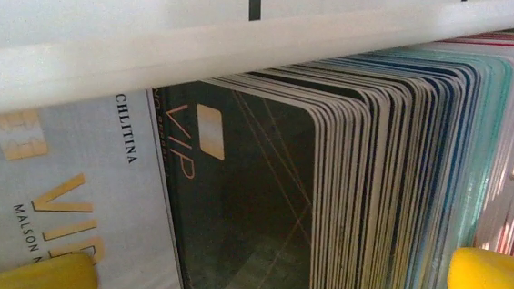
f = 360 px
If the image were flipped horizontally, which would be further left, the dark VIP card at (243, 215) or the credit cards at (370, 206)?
the credit cards
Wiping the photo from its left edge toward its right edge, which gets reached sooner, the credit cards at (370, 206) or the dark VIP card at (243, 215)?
the dark VIP card
